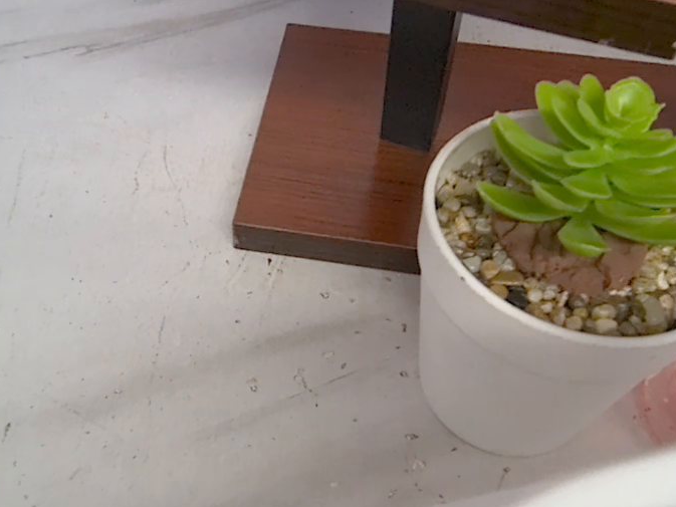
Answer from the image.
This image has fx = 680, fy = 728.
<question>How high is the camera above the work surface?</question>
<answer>23.4 cm</answer>
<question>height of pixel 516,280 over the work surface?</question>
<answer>7.7 cm</answer>
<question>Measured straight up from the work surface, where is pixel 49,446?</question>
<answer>0.0 cm</answer>
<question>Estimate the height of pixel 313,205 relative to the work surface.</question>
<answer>1.5 cm</answer>
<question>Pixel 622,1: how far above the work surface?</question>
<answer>14.4 cm</answer>
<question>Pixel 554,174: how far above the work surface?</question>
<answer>10.4 cm</answer>
